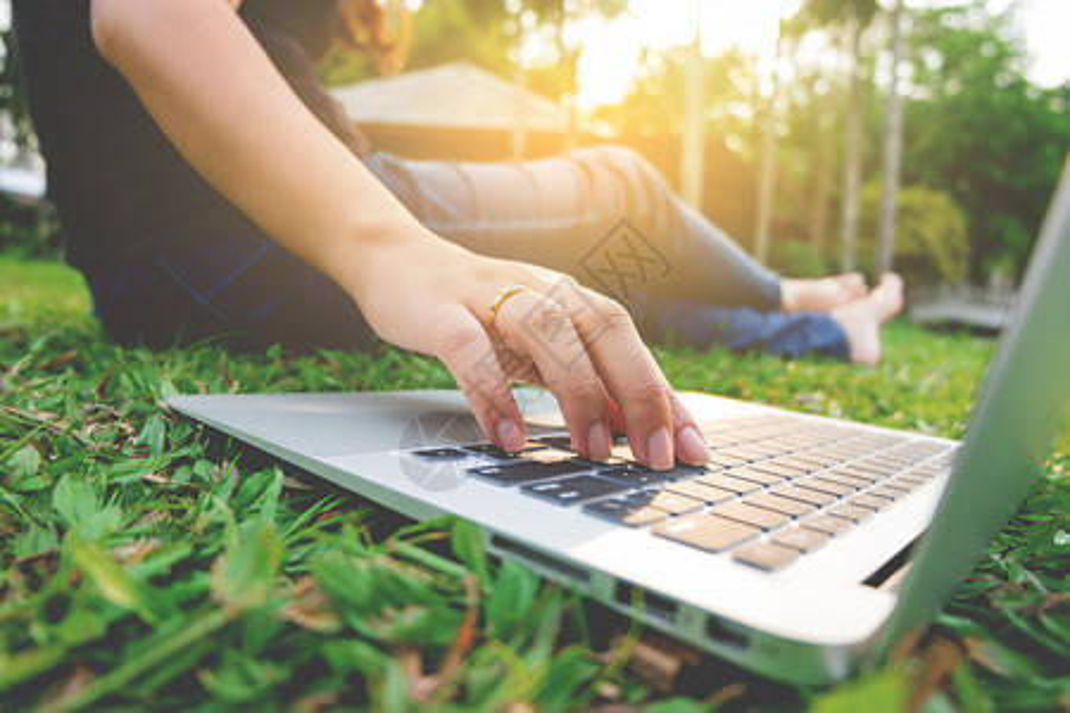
1. Estimate the distance between the camera and the keyboard key at (526, 471).
A) 16.4cm B) 48.7cm C) 28.3cm
C
2. How long is the keyboard key at (526, 471) please?
A) 2.3cm B) 7.1cm C) 4.1cm D) 1.3cm
C
